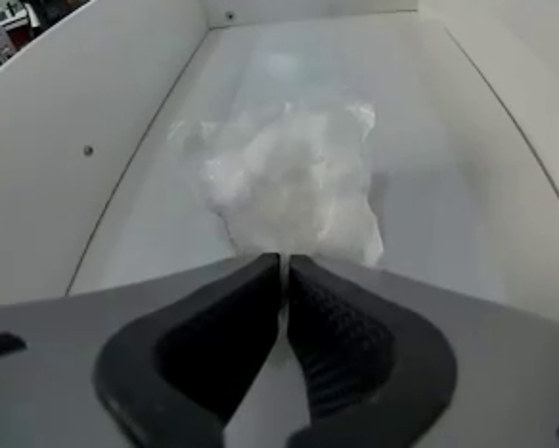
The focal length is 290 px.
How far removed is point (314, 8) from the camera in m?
0.268

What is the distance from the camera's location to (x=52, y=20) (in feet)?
3.814

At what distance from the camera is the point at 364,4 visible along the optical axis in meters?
0.259

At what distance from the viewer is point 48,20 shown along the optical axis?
115.2cm

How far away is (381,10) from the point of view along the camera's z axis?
0.262 m

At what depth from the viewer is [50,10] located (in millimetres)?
1126

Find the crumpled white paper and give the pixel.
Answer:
(286, 177)
